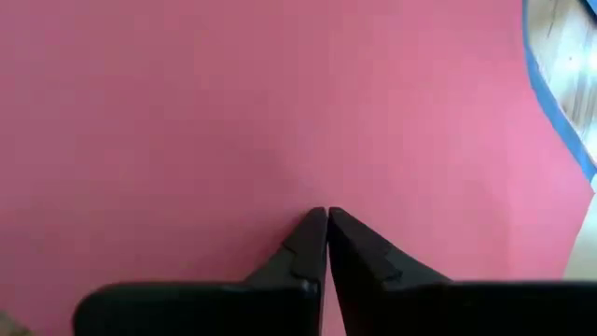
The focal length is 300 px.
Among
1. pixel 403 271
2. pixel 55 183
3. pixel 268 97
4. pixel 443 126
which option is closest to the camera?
pixel 403 271

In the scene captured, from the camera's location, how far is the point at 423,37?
0.133 m

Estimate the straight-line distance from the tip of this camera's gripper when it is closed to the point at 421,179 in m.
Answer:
0.050

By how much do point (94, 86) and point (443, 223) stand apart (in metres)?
0.143

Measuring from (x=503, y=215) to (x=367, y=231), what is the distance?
0.363 feet

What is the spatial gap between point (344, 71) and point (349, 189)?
0.150 feet

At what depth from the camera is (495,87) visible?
0.153 m

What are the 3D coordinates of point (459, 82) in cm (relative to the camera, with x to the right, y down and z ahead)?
(7.6, -4.2, 14.3)

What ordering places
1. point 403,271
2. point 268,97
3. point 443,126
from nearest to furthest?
point 403,271 → point 268,97 → point 443,126

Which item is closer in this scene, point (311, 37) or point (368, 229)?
point (368, 229)

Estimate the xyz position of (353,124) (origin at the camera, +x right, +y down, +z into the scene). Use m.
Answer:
(0.021, -0.018, 0.119)

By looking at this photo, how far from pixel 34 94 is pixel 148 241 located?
50 millimetres

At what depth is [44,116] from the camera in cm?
8.2

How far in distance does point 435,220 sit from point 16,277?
0.145 meters

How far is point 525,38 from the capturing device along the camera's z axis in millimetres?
163

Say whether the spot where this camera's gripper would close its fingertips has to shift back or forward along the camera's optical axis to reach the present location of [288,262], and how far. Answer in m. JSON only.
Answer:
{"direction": "back", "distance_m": 0.045}

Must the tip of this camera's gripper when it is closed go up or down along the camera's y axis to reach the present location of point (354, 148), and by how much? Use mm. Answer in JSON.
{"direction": "up", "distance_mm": 28}

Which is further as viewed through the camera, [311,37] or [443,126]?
[443,126]

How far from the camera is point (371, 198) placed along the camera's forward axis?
12.2cm

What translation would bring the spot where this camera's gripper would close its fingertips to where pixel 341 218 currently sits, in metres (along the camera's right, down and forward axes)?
(0.002, -0.005, -0.017)

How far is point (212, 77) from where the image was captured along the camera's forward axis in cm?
9.8

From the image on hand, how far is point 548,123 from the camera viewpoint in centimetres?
16.8

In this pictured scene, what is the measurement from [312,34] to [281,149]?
0.045 m

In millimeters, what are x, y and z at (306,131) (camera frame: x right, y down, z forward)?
(2, -15, 112)

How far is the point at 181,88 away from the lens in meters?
0.095

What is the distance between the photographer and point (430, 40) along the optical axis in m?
0.135
